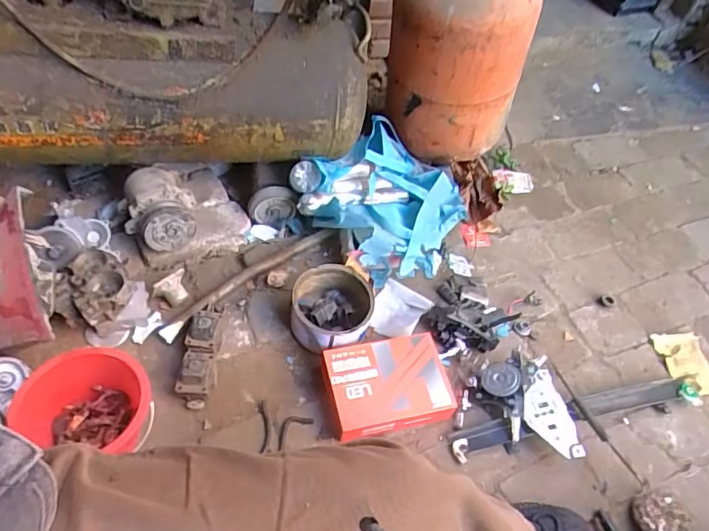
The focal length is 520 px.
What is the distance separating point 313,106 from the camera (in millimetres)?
990

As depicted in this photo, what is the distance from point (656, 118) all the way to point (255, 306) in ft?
4.609

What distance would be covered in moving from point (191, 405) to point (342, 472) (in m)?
0.538

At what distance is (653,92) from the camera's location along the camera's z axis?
1767 millimetres

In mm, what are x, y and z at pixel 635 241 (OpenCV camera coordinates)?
(691, -59, 1284)

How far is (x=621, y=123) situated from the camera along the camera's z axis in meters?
1.600

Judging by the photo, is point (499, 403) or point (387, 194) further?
point (387, 194)

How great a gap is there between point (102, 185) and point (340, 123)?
0.547 meters

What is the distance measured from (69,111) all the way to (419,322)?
2.382 feet

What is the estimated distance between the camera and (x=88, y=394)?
0.836 metres

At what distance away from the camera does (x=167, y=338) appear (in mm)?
964

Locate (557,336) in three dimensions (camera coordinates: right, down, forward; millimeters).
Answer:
(419, 147, 1080)

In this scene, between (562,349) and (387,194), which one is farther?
(387,194)

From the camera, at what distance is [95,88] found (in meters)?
0.850

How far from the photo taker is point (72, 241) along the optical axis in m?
0.949

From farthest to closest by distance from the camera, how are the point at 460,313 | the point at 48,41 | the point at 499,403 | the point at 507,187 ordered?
the point at 507,187 → the point at 460,313 → the point at 499,403 → the point at 48,41

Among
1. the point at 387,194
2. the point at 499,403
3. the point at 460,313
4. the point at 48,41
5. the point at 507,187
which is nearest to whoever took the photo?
the point at 48,41

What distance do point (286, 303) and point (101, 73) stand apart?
0.511m

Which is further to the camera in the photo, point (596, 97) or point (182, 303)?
point (596, 97)

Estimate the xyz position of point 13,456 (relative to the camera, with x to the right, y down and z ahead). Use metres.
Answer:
(-0.157, 0.088, 0.240)

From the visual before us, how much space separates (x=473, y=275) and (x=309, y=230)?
0.377m

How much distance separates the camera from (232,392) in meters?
0.914

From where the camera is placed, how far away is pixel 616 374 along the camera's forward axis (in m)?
1.035
